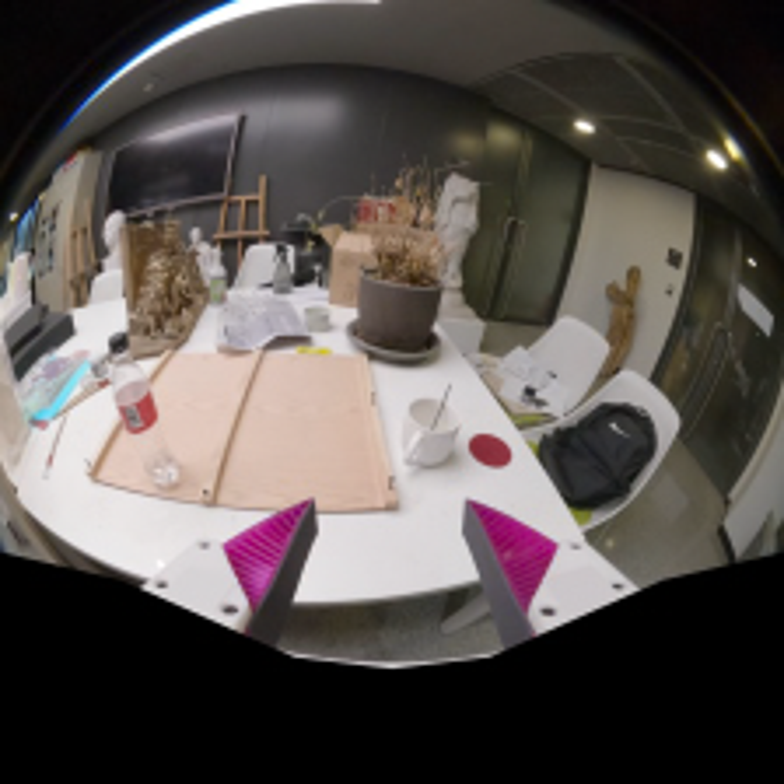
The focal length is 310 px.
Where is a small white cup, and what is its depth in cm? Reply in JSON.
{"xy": [425, 446], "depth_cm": 47.3}
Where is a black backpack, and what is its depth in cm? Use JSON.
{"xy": [593, 463], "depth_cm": 81.3}
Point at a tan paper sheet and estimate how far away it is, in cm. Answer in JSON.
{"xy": [250, 432], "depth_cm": 50.3}
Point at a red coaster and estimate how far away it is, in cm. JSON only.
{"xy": [488, 449], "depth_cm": 56.2}
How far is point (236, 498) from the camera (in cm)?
38.5
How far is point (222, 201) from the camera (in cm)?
196.8
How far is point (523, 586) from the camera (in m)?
0.08
